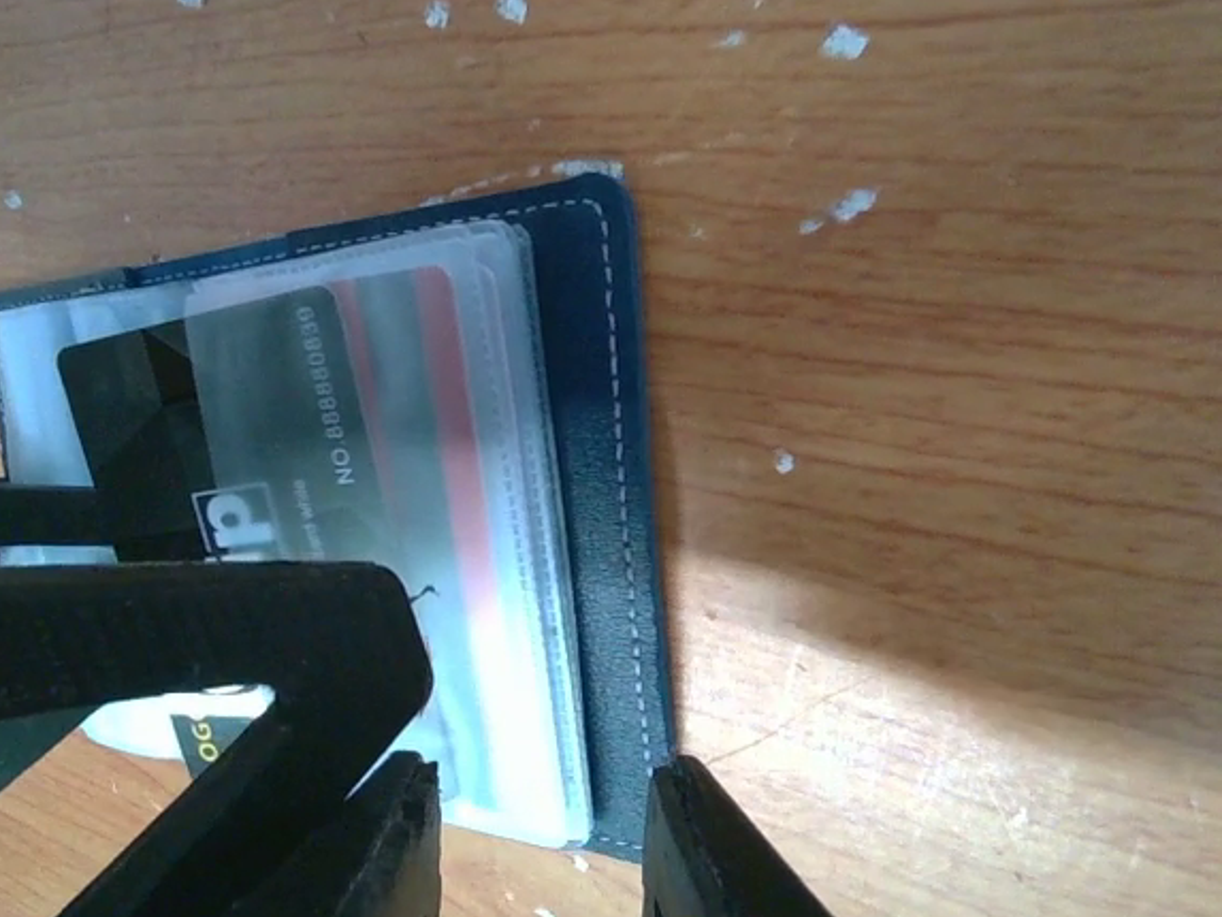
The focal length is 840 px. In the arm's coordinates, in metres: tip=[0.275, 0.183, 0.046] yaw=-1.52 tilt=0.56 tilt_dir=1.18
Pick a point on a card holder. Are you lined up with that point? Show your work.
Card holder: at (579, 218)
Going straight down, the gripper lands at: (663, 671)
Offset right in the picture: about -0.013 m
Offset up in the picture: about 0.064 m
Picture right, in the arm's axes = (cos(yaw), sin(yaw)) = (cos(-1.52), sin(-1.52)) = (0.051, -0.999)
Picture up, in the arm's axes = (-sin(yaw), cos(yaw)) = (0.999, 0.051)
Move = offset right * picture right + offset up * picture up = -0.013 * (0.051, -0.999) + 0.064 * (0.999, 0.051) = (0.063, 0.016) m
Goal = tip + move = (0.275, 0.183) + (0.063, 0.016) = (0.338, 0.199) m
Length of the move = sqrt(0.063^2 + 0.016^2) = 0.065 m
Lined up (within 0.02 m)? 0.065 >= 0.02, so no
